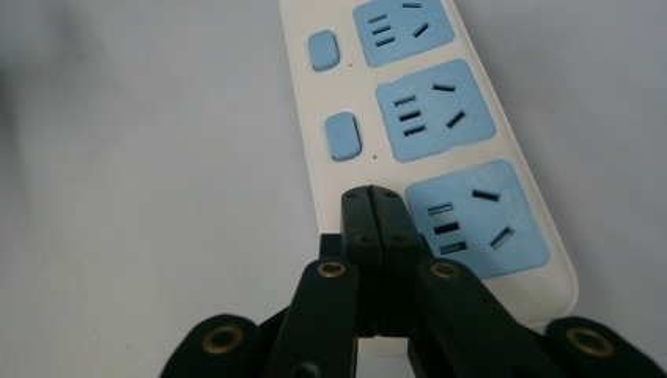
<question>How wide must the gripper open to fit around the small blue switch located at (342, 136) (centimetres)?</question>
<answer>1.1 cm.</answer>
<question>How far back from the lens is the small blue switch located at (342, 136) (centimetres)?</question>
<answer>12.5 cm.</answer>
